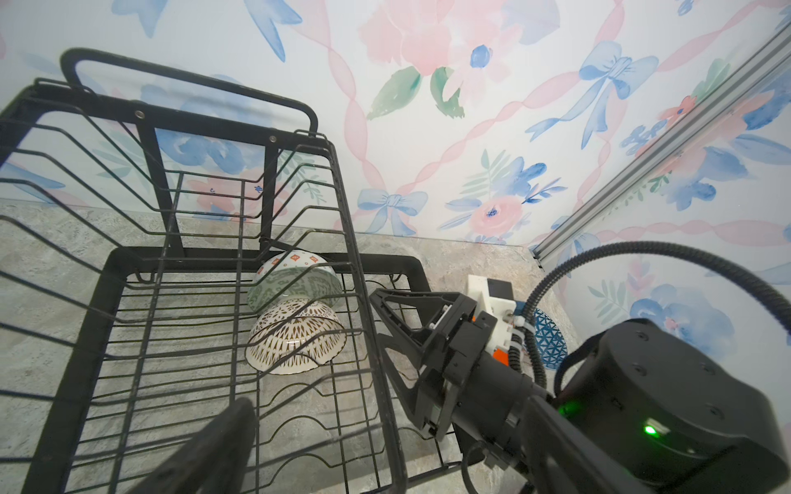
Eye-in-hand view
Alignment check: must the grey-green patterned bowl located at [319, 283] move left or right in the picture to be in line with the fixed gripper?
Right
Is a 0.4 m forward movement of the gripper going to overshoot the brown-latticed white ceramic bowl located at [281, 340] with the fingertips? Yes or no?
Yes
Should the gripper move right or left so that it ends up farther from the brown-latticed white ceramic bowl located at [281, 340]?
Right
